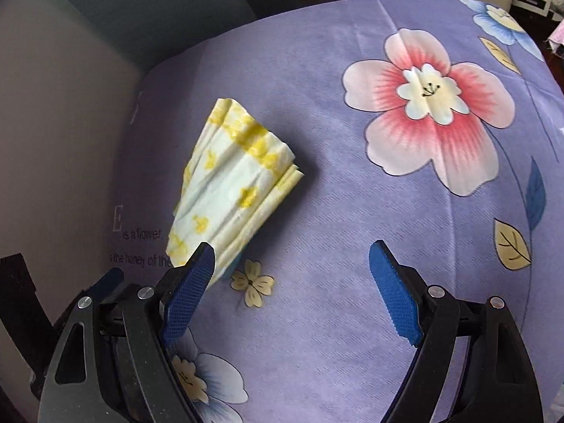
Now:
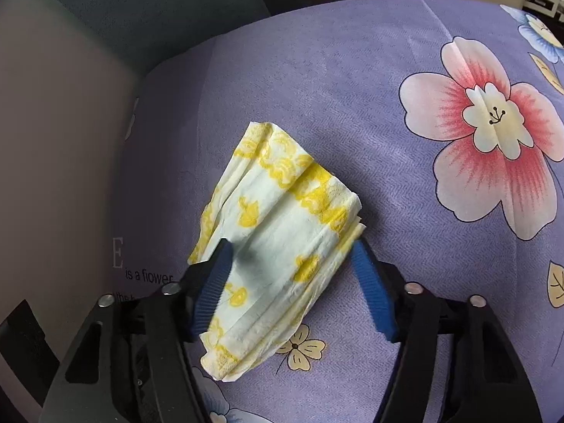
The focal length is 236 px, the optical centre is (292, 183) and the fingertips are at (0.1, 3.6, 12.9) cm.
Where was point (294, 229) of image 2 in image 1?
[241, 169]
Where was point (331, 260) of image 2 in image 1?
[271, 195]
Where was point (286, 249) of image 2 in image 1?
[235, 183]
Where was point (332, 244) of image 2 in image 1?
[268, 179]
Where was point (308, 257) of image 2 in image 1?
[249, 187]
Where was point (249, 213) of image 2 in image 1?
[211, 160]
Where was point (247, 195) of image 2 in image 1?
[212, 148]
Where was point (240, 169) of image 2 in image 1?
[210, 132]
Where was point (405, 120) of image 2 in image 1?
[344, 98]
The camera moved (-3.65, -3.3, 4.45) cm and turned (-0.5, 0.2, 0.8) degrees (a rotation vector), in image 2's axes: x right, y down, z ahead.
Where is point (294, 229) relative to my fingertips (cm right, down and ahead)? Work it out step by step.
Same point in image 1: (241, 169)
Lens distortion: small
Corrected for the turn = (241, 169) rotated by (0.5, -0.2, -0.8) degrees = (240, 168)
Parallax in y = 168 - 229 = -61 px
Pixels from centre = 168 - 183 = -15 px
Depth = (focal length × move down - pixels from centre × move ahead) / parallax = (236 × (-3.3) - (-15) × 4.45) / (-61) = (-778.8 - (-66.75)) / (-61) = -712.05 / (-61) = 11.7 cm
Right of the camera = (x - centre x) × depth / focal length = (294 - 292) × 11.7 / 236 = 0.1 cm
Down from the camera = (y - centre y) × depth / focal length = (229 - 183) × 11.7 / 236 = 2.3 cm
Offset = (right, down, depth) - fingertips = (0.1, 2.3, 11.7) - (0.1, 3.6, 12.9) = (0.0, -1.3, -1.2) cm
Between the fingers? maybe
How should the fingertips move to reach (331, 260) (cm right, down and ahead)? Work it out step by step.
Same point in image 1: (271, 195)
Lens distortion: small
Corrected for the turn = (271, 195) rotated by (0.5, -0.2, -0.8) degrees = (270, 193)
Parallax in y = 193 - 260 = -67 px
Pixels from centre = 193 - 183 = 10 px
Depth = (focal length × move down - pixels from centre × move ahead) / parallax = (236 × (-3.3) - 10 × 4.45) / (-67) = (-778.8 - 44.5) / (-67) = -823.3 / (-67) = 12.3 cm
Right of the camera ≈ 2.1 cm
Down from the camera ≈ 4.2 cm
Offset = (right, down, depth) - fingertips = (2.1, 4.2, 12.3) - (0.1, 3.6, 12.9) = (2.0, 0.6, -0.6) cm
Between the fingers? maybe
